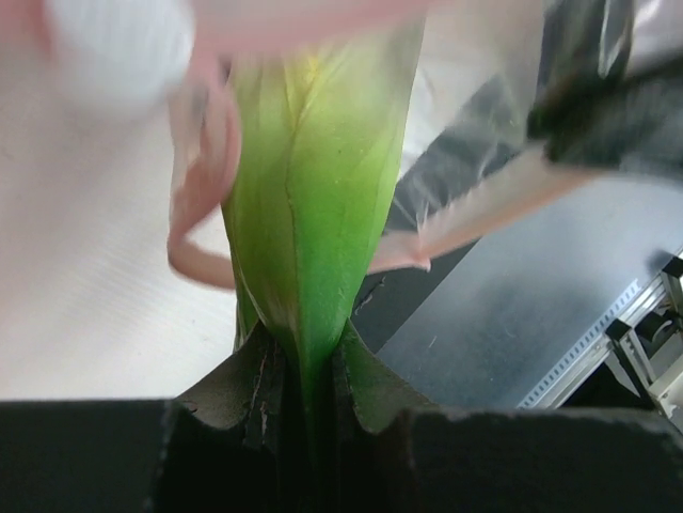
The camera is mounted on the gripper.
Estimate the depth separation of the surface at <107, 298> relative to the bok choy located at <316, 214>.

0.205 metres

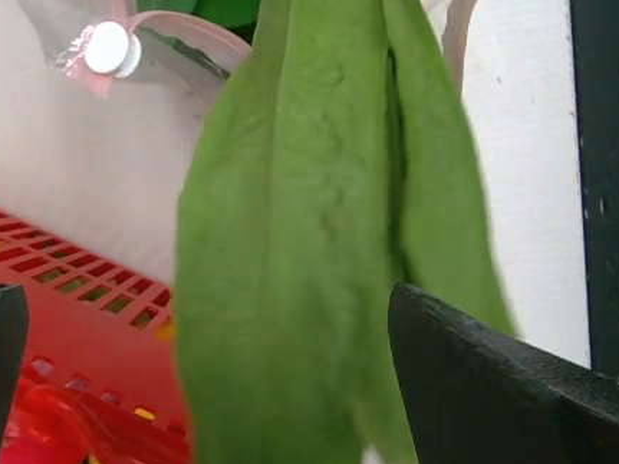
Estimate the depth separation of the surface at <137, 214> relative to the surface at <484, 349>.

0.330 metres

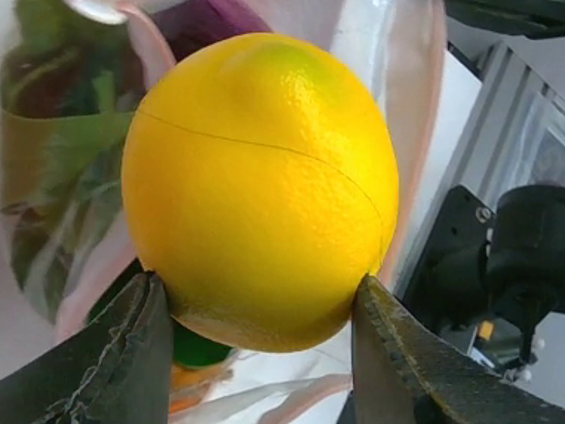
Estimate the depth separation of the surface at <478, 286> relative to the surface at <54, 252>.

0.278 metres

